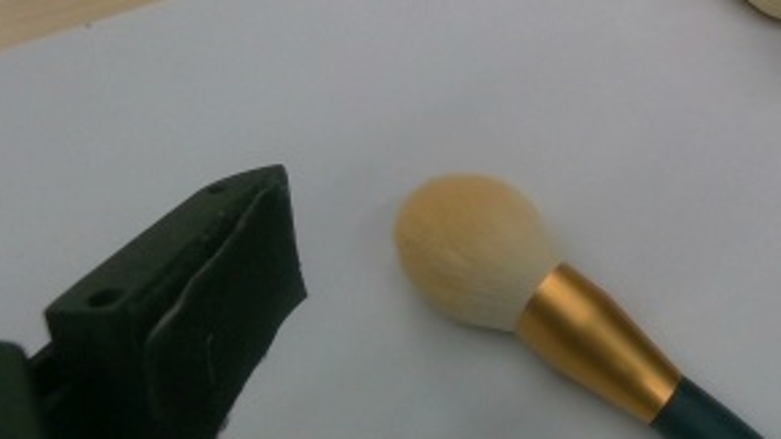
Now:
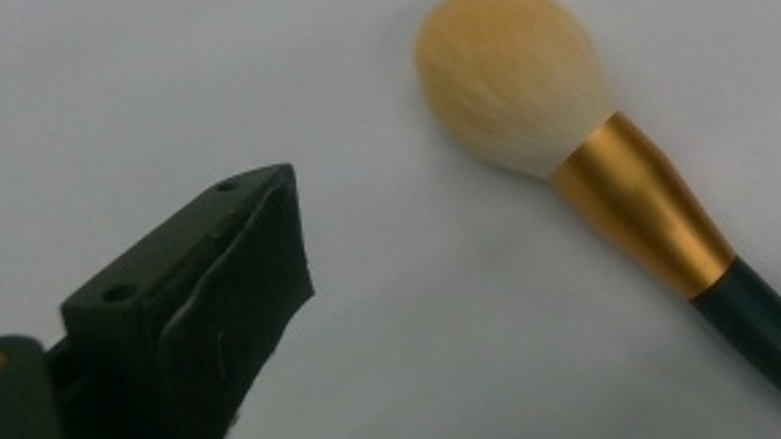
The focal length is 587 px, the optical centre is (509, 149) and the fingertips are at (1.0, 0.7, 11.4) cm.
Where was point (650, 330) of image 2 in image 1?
out of view
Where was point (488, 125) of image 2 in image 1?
[457, 284]
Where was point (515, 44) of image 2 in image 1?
[473, 213]
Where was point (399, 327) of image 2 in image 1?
out of view
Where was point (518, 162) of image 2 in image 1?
[486, 317]
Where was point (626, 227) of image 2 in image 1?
[583, 360]
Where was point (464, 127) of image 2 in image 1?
[438, 290]
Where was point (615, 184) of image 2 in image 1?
[568, 322]
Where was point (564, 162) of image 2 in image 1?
[523, 309]
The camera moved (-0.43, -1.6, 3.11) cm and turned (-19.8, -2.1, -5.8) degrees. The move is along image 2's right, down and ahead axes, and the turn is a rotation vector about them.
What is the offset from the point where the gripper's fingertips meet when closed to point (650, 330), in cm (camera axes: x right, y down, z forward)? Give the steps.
Match in image 1: out of view, so can't triangulate
Depth ≈ 15.1 cm
Right of the camera = (x − centre x) × depth ÷ focal length = (650 − 509) × 15.1 ÷ 587 = 3.6 cm
Down from the camera = (y − centre y) × depth ÷ focal length = (330 − 149) × 15.1 ÷ 587 = 4.7 cm
Offset = (right, down, depth) − fingertips = (3.6, 4.7, 15.1) − (1.0, 0.7, 11.4) = (2.6, 4.0, 3.7) cm
Between the fingers? no
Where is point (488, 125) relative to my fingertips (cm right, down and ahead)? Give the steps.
Match in image 1: (457, 284)
Lens distortion: small
Without the rotation = (457, 284) rotated by (19.8, 2.1, 5.8) degrees = (477, 74)
Disparity in y = 74 − 125 = -51 px
Pixels from centre = 74 − 149 = -75 px
Depth = (focal length × move down − pixels from centre × move ahead) ÷ disparity = (587 × (-1.6) − (-75) × 3.11) ÷ (-51) = (-939.2 − (-233.25)) ÷ (-51) = -705.95 ÷ (-51) = 13.8 cm
Right of the camera = (x − centre x) × depth ÷ focal length = (488 − 509) × 13.8 ÷ 587 = -0.5 cm
Down from the camera = (y − centre y) × depth ÷ focal length = (125 − 149) × 13.8 ÷ 587 = -0.6 cm
Offset = (right, down, depth) − fingertips = (-0.5, -0.6, 13.8) − (1.0, 0.7, 11.4) = (-1.5, -1.3, 2.4) cm
Between the fingers? no
